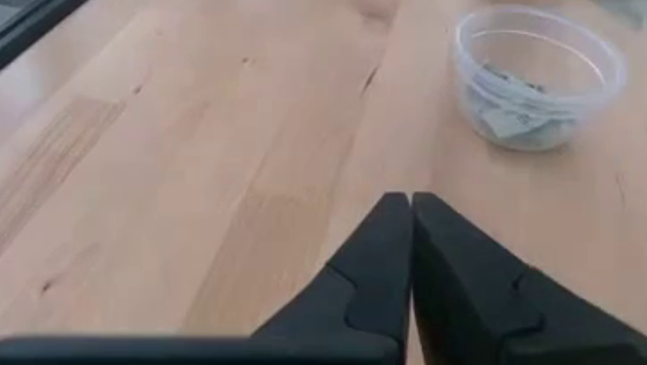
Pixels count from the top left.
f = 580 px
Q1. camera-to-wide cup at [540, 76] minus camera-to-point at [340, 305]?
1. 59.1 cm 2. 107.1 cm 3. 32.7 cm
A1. 3

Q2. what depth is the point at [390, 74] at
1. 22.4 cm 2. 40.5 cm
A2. 2

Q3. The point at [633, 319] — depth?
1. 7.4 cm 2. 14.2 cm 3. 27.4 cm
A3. 3

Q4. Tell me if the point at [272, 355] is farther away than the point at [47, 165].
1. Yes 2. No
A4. 2

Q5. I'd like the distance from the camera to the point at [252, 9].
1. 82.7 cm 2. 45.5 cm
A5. 2

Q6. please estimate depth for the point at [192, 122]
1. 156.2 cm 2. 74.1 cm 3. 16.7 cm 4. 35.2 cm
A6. 4

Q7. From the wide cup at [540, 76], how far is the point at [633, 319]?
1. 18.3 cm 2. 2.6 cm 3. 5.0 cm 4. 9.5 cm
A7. 1

